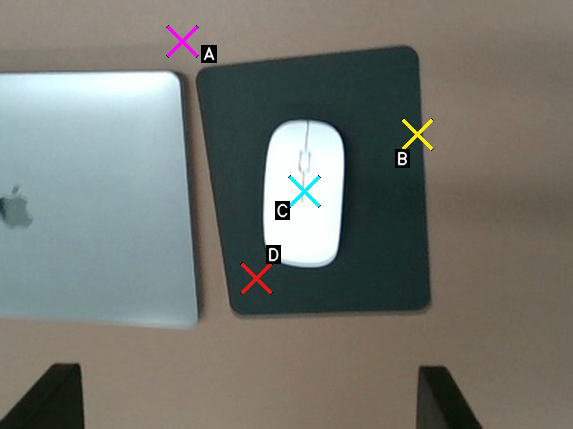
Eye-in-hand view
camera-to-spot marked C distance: 42.1 cm
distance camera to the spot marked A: 41.5 cm
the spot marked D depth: 47.1 cm
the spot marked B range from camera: 41.4 cm
